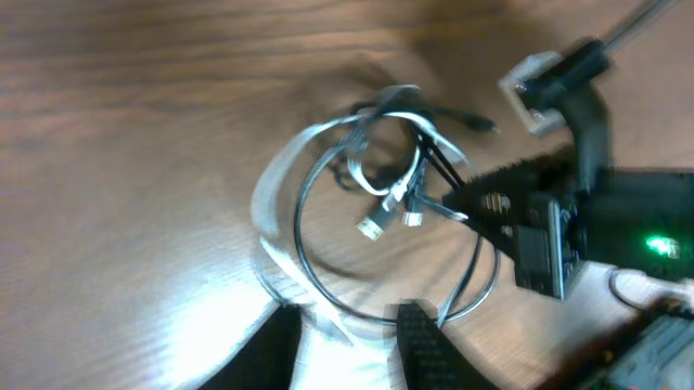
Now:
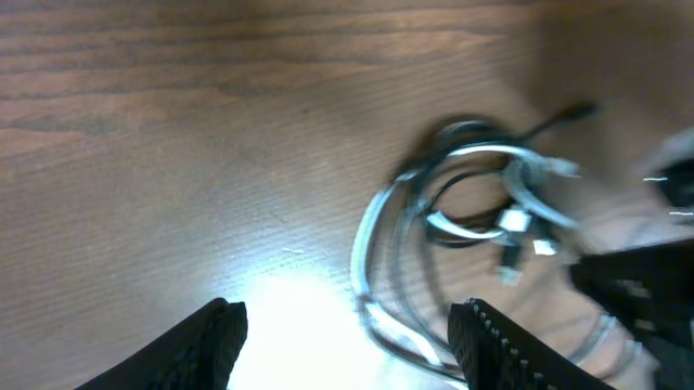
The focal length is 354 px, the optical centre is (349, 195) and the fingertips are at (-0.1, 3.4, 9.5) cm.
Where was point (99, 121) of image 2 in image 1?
[31, 141]
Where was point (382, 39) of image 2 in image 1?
[294, 59]
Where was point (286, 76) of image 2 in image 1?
[211, 93]
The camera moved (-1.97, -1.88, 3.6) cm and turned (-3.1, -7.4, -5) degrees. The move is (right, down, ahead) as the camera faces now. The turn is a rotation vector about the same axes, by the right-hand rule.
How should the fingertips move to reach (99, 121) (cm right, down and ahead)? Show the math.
Match in image 1: (31, 141)
Lens distortion: small
Without the rotation = (31, 141) rotated by (3.1, 7.4, 5) degrees = (108, 104)
Shift in y = 104 − 121 = -17 px
Pixels from centre = 104 − 195 = -91 px
Depth = (focal length × move down − pixels from centre × move ahead) / shift = (354 × (-1.88) − (-91) × 3.6) / (-17) = (-665.52 − (-327.6)) / (-17) = -337.92 / (-17) = 19.9 cm
Right of the camera ≈ -14.3 cm
Down from the camera ≈ -4.2 cm
From the fingertips = (right, down, depth) − fingertips = (-14.3, -4.2, 19.9) − (-0.1, 3.4, 9.5) = (-14.2, -7.6, 10.4) cm
Would closing now pinch that exact spot? no
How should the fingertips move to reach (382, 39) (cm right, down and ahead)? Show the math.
Match in image 1: (294, 59)
Lens distortion: small
Without the rotation = (294, 59) rotated by (3.1, 7.4, 5) degrees = (352, 36)
Shift in x = 352 − 382 = -30 px
Pixels from centre = 352 − 349 = 3 px
Depth = (focal length × move right − pixels from centre × move ahead) / shift = (354 × (-1.97) − 3 × 3.6) / (-30) = (-697.38 − 10.8) / (-30) = -708.18 / (-30) = 23.6 cm
Right of the camera = (x − centre x) × depth / focal length = (382 − 349) × 23.6 / 354 = 2.2 cm
Down from the camera = (y − centre y) × depth / focal length = (39 − 195) × 23.6 / 354 = -10.4 cm
From the fingertips = (right, down, depth) − fingertips = (2.2, -10.4, 23.6) − (-0.1, 3.4, 9.5) = (2.3, -13.8, 14.1) cm
Would closing now pinch that exact spot? no
